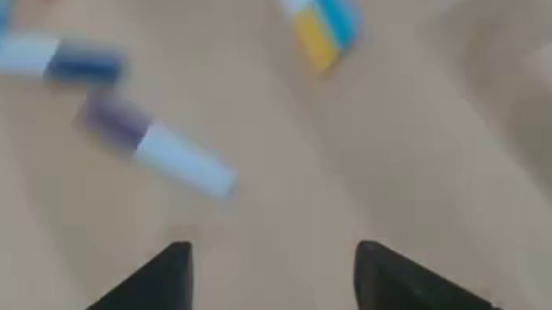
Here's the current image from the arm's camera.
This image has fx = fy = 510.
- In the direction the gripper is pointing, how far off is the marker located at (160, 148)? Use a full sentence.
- For the fingertips to be even with the marker located at (160, 148), the arm must advance 151 millimetres.
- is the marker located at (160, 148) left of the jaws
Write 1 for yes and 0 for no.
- 1
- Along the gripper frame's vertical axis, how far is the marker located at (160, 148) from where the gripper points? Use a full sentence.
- The up/down offset of the marker located at (160, 148) from the tool axis, in the gripper frame, is 21 millimetres down.
